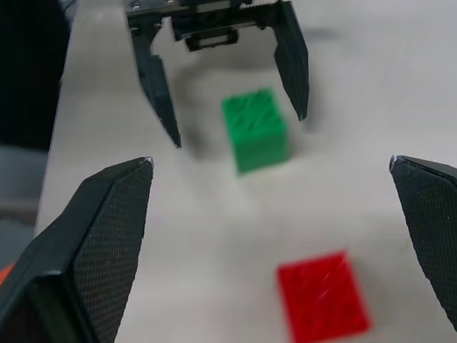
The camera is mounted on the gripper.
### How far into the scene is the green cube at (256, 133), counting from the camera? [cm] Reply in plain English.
Looking through the camera, the green cube at (256, 133) is about 18.5 cm away.

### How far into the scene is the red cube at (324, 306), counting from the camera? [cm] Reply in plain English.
Looking through the camera, the red cube at (324, 306) is about 13.6 cm away.

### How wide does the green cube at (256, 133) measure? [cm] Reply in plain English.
The real width of the green cube at (256, 133) is roughly 3.1 cm.

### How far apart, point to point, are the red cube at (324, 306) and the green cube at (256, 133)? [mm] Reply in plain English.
The actual distance between the red cube at (324, 306) and the green cube at (256, 133) is close to 87 mm.

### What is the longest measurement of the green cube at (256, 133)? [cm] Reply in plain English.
Along its longest axis, the green cube at (256, 133) measures 4.4 cm.

